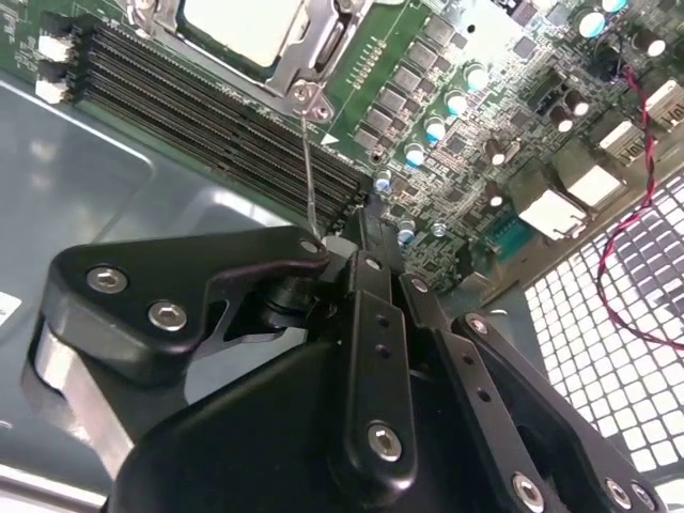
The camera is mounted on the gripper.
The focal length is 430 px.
<question>Which of these two is further from the camera: the spot at pixel <306, 434>, the cpu located at <241, 26>?</question>
<answer>The cpu located at <241, 26></answer>
<question>The cpu located at <241, 26> is how far from the spot at pixel <470, 319>? Give it in inches. Round it.</question>
<answer>5 in</answer>
<question>Could you work out the distance between the spot at pixel <456, 377> and the spot at pixel <612, 183>? Give it in inches. Round it.</question>
<answer>5 in</answer>
<question>Which has more distance from the camera: the spot at pixel <166, 128> or the spot at pixel <280, 362>?</question>
<answer>The spot at pixel <166, 128></answer>
<question>What's the as-the-crow-flies distance from the spot at pixel <280, 362> to the spot at pixel <166, 128>? Give it in inches. Round it.</question>
<answer>6 in</answer>
<question>How far from the camera would you say the spot at pixel <406, 20> is? Give it in inches. Round it.</question>
<answer>6 in</answer>
<question>Compared with the spot at pixel <612, 183>, is the spot at pixel <470, 319> closer to the camera?</question>
<answer>Yes</answer>
<question>How far away does the spot at pixel <456, 377> sit from the point where this was shot? Give it in inches. Round it.</question>
<answer>3 in</answer>
